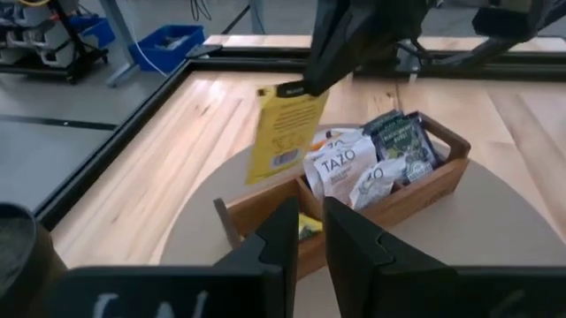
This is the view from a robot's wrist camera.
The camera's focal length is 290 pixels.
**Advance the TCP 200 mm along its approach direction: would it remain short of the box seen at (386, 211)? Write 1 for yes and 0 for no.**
0

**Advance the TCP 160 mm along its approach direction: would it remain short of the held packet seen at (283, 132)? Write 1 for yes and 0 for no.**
0

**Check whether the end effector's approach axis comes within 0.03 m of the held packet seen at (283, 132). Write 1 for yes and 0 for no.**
1

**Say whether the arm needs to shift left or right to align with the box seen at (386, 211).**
Right

